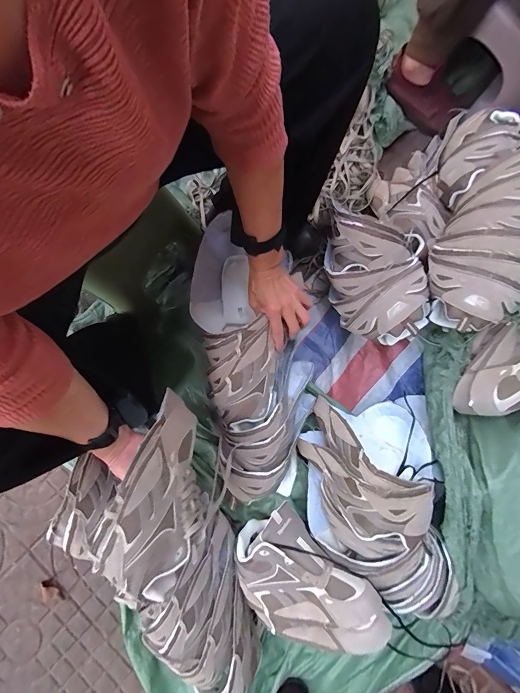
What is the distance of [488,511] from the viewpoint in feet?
1.86

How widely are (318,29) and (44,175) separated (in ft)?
1.44

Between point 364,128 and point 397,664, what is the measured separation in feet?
3.73

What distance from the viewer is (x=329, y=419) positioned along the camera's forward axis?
2.027 ft

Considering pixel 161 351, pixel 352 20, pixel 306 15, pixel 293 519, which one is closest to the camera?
pixel 352 20

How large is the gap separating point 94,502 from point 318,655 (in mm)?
535

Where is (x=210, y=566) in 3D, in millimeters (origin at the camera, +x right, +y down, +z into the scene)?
(-88, 394, 590)

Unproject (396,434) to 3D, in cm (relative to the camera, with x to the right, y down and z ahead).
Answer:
(26.7, 17.2, 64.4)

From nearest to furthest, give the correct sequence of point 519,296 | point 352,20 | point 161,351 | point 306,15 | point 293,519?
point 352,20 < point 306,15 < point 519,296 < point 293,519 < point 161,351

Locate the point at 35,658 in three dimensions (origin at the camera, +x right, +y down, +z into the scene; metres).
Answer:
(-0.459, 0.639, 0.675)

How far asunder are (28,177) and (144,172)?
9.5 centimetres

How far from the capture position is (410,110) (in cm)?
77.4

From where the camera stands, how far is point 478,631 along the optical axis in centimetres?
63.4

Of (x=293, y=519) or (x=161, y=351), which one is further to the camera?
(x=161, y=351)

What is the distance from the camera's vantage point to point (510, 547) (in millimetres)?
527

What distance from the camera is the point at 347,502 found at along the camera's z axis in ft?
1.74

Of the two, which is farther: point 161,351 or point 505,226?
point 161,351

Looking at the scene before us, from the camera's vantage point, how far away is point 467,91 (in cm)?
82.9

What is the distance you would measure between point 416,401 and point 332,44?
0.63m

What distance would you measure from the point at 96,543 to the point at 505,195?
0.78 metres

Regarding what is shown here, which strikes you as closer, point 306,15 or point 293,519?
point 306,15

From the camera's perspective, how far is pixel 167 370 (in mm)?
708

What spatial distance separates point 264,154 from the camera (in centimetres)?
35.8
